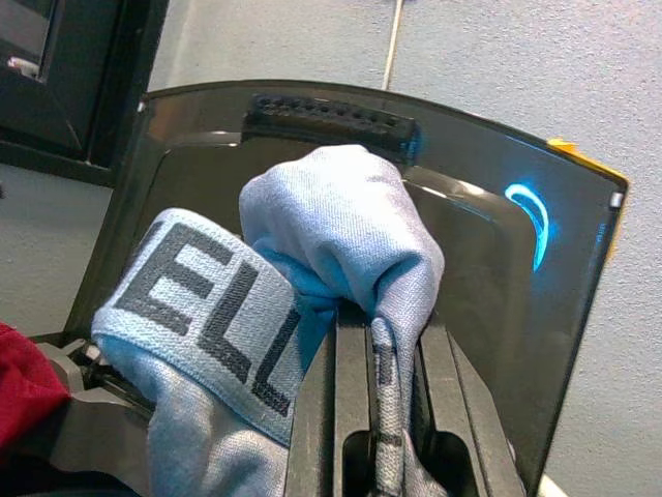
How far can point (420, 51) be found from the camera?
1.789ft

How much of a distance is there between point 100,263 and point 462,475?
0.448m

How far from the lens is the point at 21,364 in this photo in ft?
1.116

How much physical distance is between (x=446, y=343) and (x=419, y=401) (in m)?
0.013

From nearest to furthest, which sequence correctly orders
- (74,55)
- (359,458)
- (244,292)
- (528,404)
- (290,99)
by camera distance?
(359,458) → (244,292) → (528,404) → (290,99) → (74,55)

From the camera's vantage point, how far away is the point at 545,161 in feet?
0.975

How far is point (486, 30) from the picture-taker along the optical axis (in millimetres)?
521

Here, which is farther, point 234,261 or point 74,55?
point 74,55

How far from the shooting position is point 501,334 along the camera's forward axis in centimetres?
28.8

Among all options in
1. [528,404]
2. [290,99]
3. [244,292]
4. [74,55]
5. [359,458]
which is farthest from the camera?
[74,55]

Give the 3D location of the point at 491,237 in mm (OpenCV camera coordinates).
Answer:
(115, -4, 299)

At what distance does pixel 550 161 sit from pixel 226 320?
0.925ft

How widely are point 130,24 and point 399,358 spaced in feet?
2.315

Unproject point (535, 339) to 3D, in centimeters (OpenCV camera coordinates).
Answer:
(13.8, 6.4, 28.2)

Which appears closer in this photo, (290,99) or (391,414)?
(391,414)

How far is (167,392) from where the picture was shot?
80 mm

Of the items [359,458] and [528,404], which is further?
[528,404]

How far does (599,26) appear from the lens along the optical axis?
481 mm

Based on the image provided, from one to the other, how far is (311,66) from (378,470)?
2.011 feet

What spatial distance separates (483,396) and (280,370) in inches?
1.84

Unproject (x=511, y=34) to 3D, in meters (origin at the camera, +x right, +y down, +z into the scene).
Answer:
(0.221, -0.256, 0.511)

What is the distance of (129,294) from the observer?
0.286 ft

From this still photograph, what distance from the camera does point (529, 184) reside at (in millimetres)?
298
